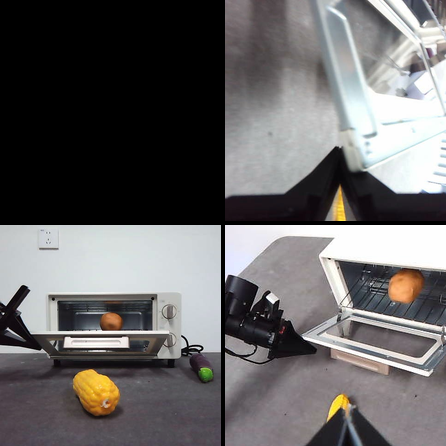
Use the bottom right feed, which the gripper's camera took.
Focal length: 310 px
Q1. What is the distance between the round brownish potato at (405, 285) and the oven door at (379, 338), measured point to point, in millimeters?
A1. 161 mm

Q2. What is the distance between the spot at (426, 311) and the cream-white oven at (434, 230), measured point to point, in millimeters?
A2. 157 mm

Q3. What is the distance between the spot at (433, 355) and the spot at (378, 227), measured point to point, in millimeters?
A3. 292 mm

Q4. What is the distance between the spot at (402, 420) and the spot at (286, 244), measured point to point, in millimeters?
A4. 859 mm

